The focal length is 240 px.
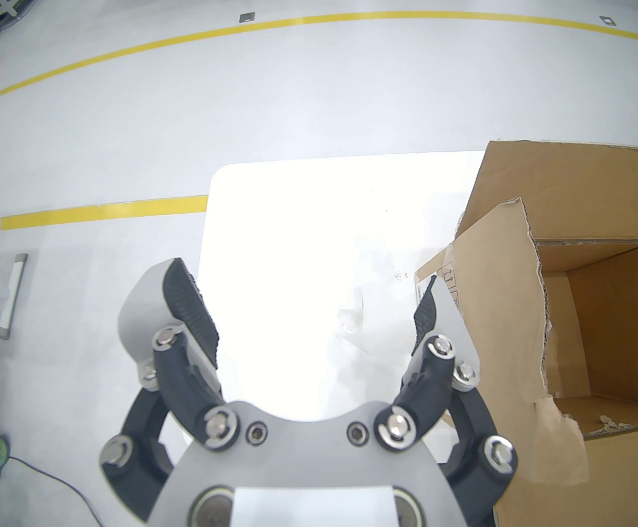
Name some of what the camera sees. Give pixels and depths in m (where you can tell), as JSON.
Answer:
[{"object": "small clear scrap", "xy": [349, 320]}, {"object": "box", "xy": [504, 299], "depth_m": 0.205}]

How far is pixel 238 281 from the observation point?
47.4 centimetres

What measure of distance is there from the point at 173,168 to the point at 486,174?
4.987ft

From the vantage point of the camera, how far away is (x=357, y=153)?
1.243m

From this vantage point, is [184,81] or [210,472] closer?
[210,472]

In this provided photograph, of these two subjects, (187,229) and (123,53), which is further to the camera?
(123,53)

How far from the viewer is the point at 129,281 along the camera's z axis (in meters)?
1.163

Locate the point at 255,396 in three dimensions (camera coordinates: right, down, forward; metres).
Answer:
(-0.096, 0.232, 0.412)

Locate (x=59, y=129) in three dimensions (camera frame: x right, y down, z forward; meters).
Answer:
(-1.759, -0.955, 1.499)

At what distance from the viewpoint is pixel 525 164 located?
0.735ft

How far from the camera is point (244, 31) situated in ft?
5.206

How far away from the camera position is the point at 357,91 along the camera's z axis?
4.446ft

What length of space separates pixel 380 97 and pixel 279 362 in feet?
5.025

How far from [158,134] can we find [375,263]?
1.615m

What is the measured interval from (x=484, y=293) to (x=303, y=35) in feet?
6.747

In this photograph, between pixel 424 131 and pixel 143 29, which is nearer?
pixel 424 131

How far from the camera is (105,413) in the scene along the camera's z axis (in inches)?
39.38

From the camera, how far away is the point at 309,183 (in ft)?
1.715
